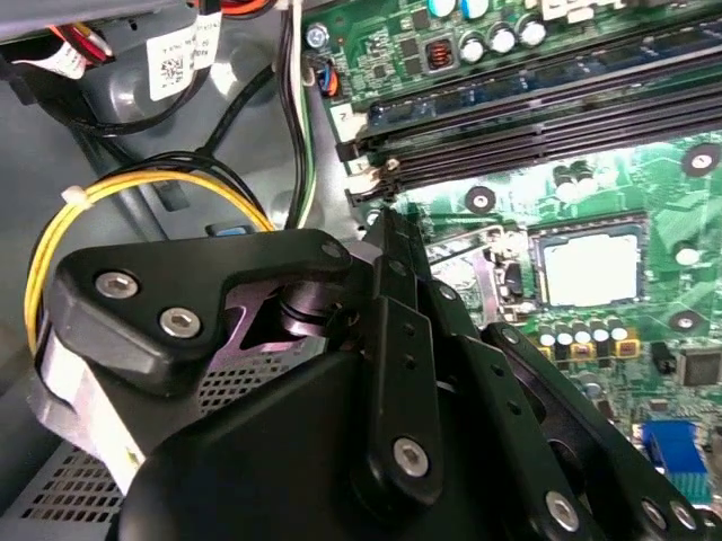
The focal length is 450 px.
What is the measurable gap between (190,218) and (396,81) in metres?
0.12

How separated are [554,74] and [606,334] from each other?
0.12 metres

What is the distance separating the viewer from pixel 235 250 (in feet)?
0.32

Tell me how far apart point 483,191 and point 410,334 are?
9.8 centimetres

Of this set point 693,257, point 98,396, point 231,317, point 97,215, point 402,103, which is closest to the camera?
point 98,396

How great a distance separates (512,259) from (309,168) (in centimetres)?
9.2

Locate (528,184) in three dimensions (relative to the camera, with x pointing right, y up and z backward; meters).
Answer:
(0.064, 0.031, -0.169)

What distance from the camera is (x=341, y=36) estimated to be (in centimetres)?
15.2

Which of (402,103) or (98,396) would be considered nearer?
(98,396)

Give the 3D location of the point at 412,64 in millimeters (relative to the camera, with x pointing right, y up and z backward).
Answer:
(18, 69, -152)

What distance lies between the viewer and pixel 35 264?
0.14m

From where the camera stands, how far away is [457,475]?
0.246ft

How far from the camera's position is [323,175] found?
0.19 m

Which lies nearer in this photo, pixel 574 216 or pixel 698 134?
pixel 698 134

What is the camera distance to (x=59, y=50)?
111 millimetres

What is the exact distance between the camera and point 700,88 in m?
0.14

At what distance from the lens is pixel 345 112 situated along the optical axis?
0.535 ft

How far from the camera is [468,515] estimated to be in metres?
0.07

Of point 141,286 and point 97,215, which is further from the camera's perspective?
point 97,215

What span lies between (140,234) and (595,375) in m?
0.24

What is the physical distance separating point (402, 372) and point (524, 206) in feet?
0.39

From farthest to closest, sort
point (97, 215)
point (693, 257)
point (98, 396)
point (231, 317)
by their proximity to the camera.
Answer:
point (97, 215) > point (693, 257) > point (231, 317) > point (98, 396)

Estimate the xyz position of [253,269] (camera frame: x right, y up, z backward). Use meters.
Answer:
(-0.022, -0.001, -0.094)
